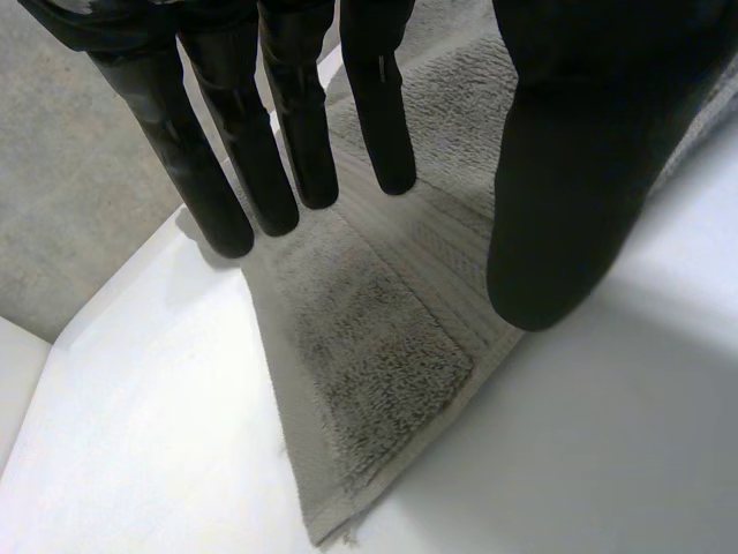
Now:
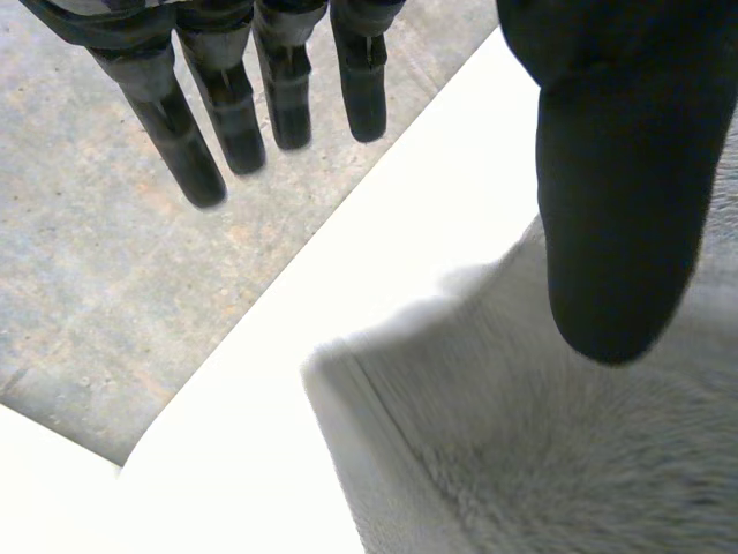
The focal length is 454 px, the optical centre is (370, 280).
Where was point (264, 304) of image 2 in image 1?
[172, 221]
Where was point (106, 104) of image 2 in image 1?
[35, 44]
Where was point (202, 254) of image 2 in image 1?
[121, 178]
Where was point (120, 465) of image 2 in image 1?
[51, 343]
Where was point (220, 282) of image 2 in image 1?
[137, 202]
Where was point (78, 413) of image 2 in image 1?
[14, 301]
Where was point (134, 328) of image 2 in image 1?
[62, 234]
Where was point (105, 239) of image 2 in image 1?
[36, 159]
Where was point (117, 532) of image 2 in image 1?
[51, 374]
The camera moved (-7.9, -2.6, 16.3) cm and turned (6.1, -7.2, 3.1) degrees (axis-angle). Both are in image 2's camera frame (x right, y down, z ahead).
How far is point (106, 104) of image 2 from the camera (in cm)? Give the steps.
Same point in image 1: (35, 44)
Lens distortion: small
With the camera's turn undone = (35, 44) rotated by (-6.1, 7.2, -3.1) degrees = (119, 132)
Parallax in y = 132 - 104 = 28 px
Pixels from centre = 132 - 280 = -148 px
Depth = (focal length * move down - pixels from centre * move ahead) / parallax = (454 * (-2.6) - (-148) * 16.3) / 28 = (-1180.4 - (-2412.4)) / 28 = 1232 / 28 = 44.0 cm
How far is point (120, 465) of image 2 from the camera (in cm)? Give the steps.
Same point in image 1: (51, 343)
Lens distortion: small
With the camera's turn undone = (51, 343) rotated by (-6.1, 7.2, -3.1) degrees = (129, 401)
Parallax in y = 401 - 465 = -64 px
Pixels from centre = 401 - 280 = 121 px
Depth = (focal length * move down - pixels from centre * move ahead) / parallax = (454 * (-2.6) - 121 * 16.3) / (-64) = (-1180.4 - 1972.3) / (-64) = -3152.7 / (-64) = 49.3 cm
